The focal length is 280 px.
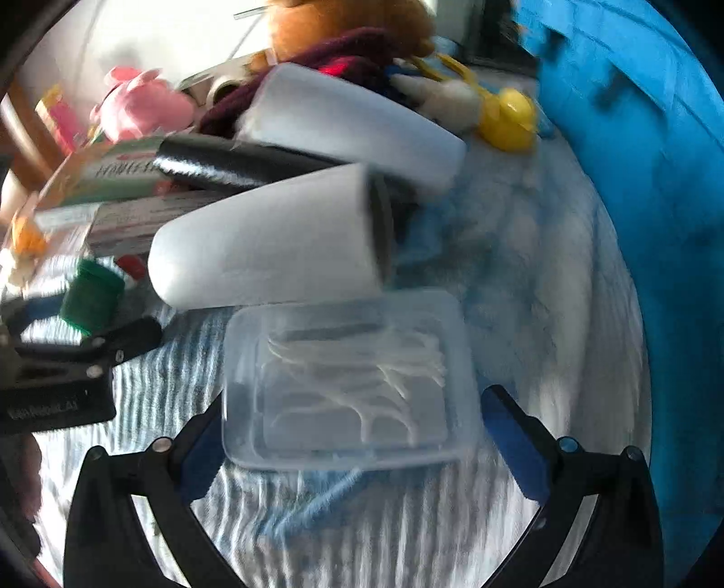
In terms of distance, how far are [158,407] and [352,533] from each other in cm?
16.5

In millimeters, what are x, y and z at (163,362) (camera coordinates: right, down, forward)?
(-153, 44, 173)

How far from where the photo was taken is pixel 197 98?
0.348 meters

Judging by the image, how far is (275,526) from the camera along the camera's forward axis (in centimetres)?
13.0

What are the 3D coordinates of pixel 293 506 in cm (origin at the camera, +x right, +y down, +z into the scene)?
(-4.2, 12.4, 13.6)

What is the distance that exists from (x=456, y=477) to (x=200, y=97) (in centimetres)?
65.1

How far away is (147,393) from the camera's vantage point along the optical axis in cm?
16.5

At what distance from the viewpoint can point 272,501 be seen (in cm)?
13.7

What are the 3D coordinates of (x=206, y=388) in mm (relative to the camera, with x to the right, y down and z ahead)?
(-108, 58, 166)

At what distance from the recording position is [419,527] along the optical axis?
0.418 ft

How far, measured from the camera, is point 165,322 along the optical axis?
0.611 ft

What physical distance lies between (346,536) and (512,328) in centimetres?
17.2

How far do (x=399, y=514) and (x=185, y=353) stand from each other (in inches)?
7.26

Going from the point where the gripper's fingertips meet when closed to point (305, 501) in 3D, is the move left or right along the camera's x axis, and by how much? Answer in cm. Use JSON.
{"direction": "left", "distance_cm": 3.5}

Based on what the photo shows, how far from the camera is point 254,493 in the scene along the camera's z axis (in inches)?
5.48

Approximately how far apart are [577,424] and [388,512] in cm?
14.1

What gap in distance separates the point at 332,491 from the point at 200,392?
111mm

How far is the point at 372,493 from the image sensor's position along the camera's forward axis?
0.139 metres

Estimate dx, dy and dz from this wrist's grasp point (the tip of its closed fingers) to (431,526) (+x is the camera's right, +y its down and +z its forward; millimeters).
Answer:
(42, 99, -2)

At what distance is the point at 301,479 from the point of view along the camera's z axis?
0.472 ft
